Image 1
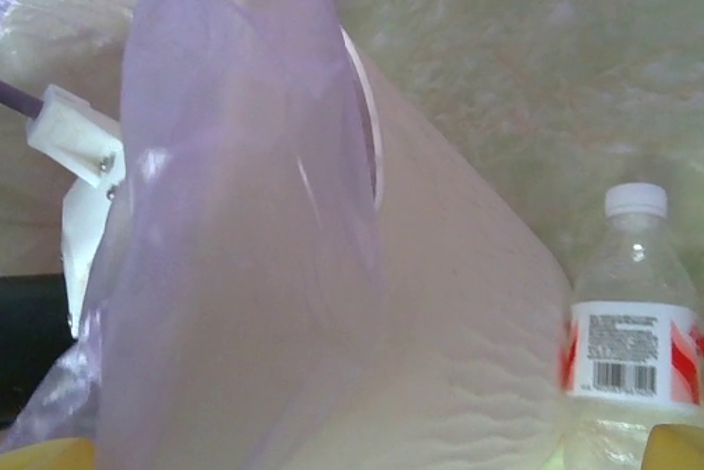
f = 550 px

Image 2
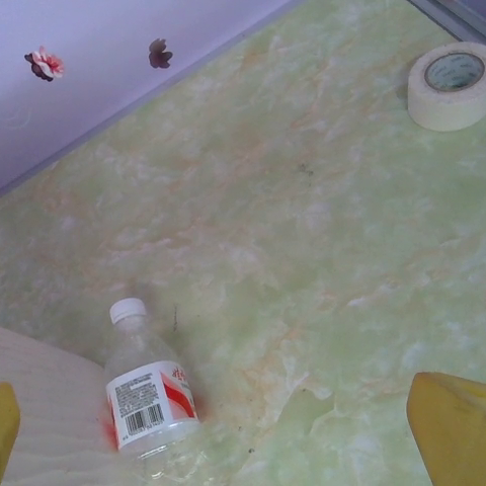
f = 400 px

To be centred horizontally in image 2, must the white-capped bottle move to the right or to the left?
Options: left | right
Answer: right
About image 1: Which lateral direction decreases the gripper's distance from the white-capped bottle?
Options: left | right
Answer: right
